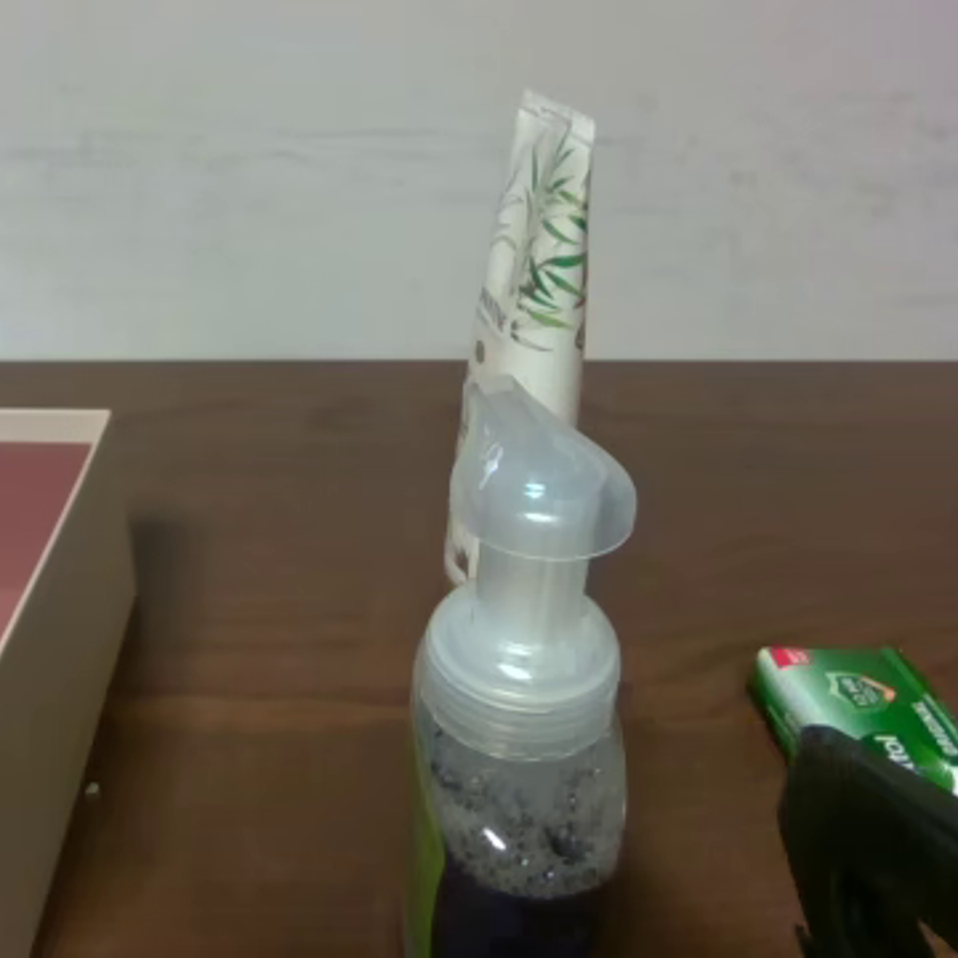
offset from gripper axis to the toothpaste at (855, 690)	right by 0.175 meters; down by 0.123 meters
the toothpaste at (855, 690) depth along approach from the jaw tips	0.172 meters
